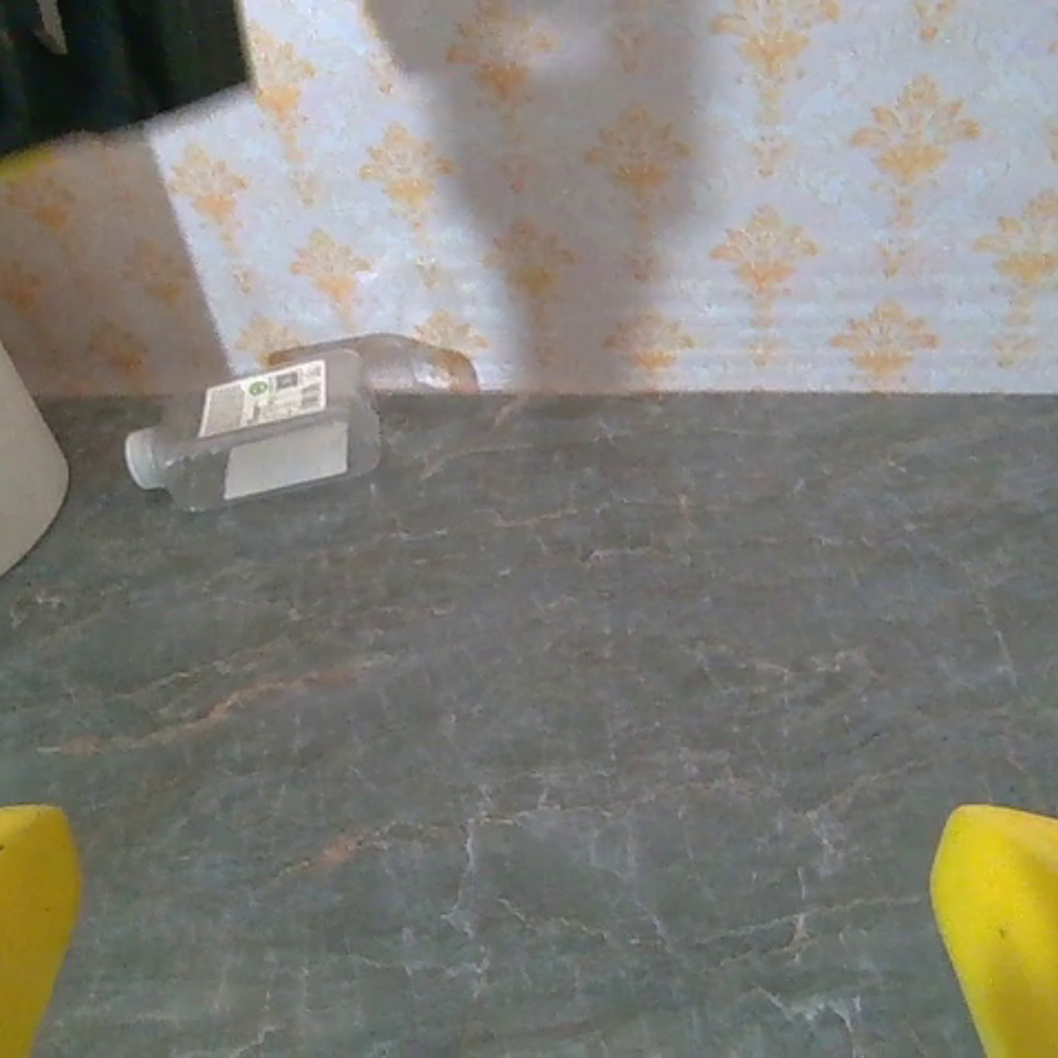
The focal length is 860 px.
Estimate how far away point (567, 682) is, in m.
0.43
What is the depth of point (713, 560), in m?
0.47
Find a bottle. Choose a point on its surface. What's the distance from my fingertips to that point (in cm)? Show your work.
Where the fingertips would meet: pixel (506, 845), depth ≈ 9.3 cm
Bottle: pixel (285, 428), depth ≈ 54.5 cm
Ahead = object depth - fingertip depth = 54.5 - 9.3 = 45.2 cm
Right of the fingertips ≈ -13.8 cm
Down from the fingertips ≈ -9.4 cm
Distance = sqrt(ahead^2 + right^2 + down^2) = sqrt(45.2^2 + (-13.8)^2 + (-9.4)^2) = 48.2 cm
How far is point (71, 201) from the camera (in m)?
0.60
